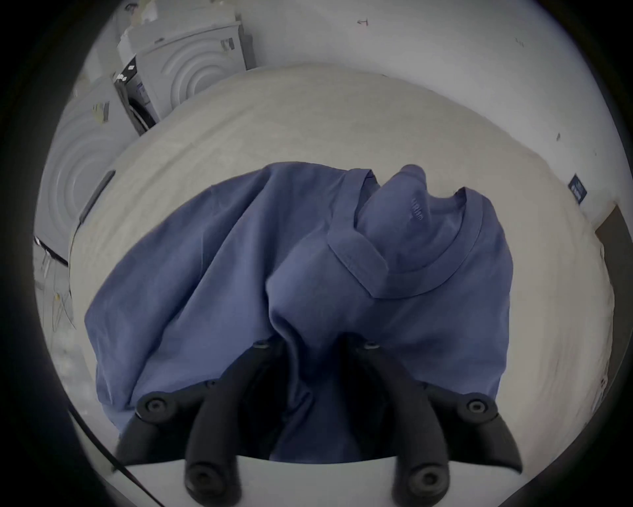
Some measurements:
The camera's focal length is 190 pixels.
Looking at pixel (265, 364) and pixel (467, 236), the camera sits closer to pixel (265, 364).
Measured in 3D, the distance from pixel (279, 259) to pixel (199, 139) is 273 millimetres.
From the viewpoint of this photo, pixel (256, 220) is 126 millimetres away.
Comparing pixel (199, 139) and pixel (465, 324), the more distant object is pixel (199, 139).
